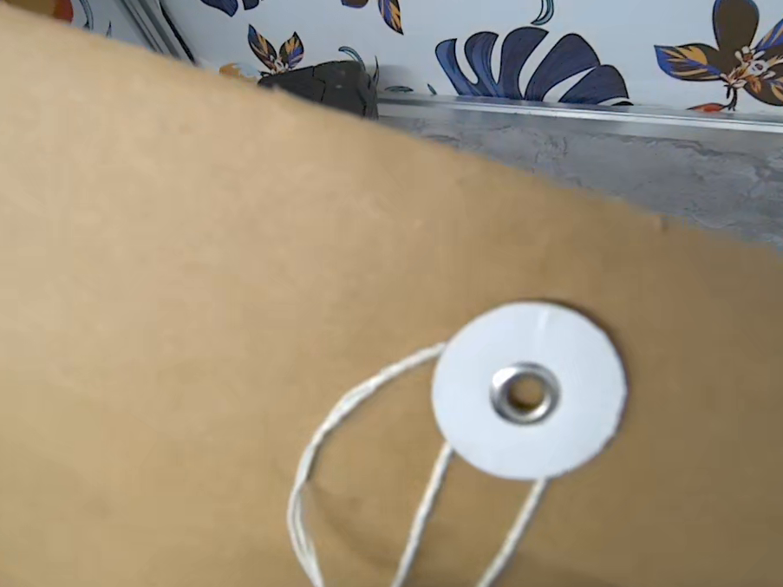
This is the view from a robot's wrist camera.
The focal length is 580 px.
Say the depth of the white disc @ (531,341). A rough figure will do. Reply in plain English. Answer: The white disc @ (531,341) sits 72 mm from the camera.
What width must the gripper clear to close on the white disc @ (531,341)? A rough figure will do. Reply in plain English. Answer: Edge to edge, the white disc @ (531,341) spans 24 mm.
